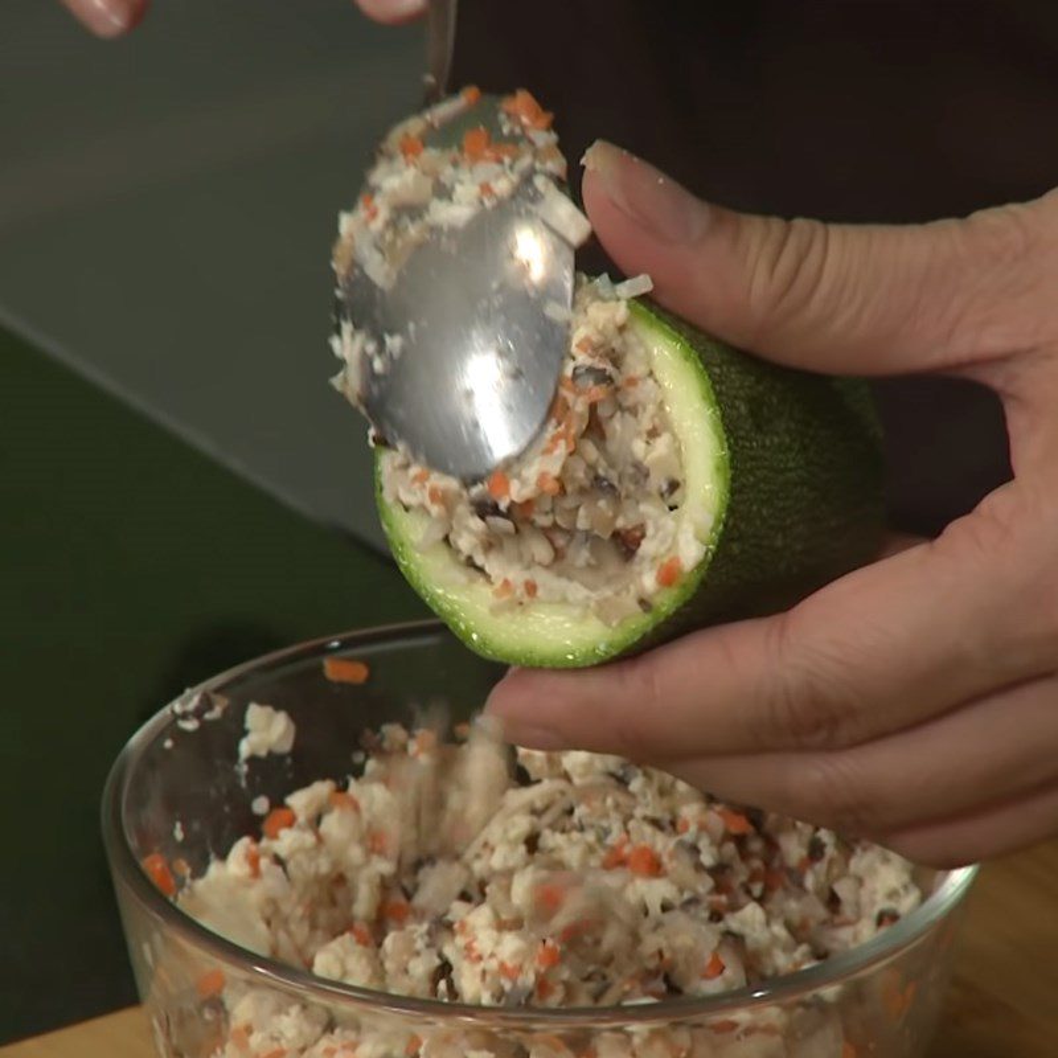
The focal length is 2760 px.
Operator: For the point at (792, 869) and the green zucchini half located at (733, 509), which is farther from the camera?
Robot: the point at (792, 869)
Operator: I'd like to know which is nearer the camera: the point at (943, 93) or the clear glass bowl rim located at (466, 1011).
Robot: the clear glass bowl rim located at (466, 1011)
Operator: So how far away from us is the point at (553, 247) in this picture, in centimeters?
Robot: roughly 43.8 cm
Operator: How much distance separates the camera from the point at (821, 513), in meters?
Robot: roughly 0.465 m
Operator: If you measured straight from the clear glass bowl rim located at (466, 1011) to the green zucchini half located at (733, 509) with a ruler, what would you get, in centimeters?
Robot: roughly 8.8 cm
